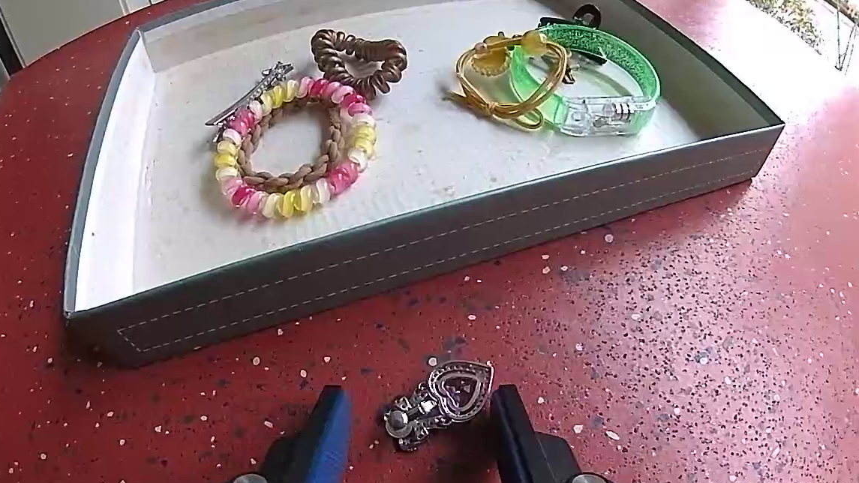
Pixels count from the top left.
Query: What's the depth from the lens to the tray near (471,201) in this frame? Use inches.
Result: 4.9
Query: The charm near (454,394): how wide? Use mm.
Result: 14
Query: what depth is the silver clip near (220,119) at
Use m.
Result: 0.186
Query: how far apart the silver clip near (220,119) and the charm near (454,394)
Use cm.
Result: 15.5
